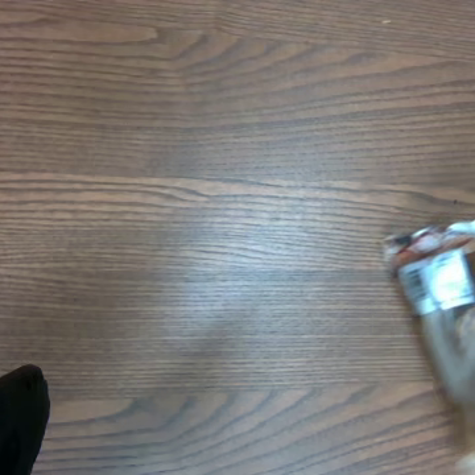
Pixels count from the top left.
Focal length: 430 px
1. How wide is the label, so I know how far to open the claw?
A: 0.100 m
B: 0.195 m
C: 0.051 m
C
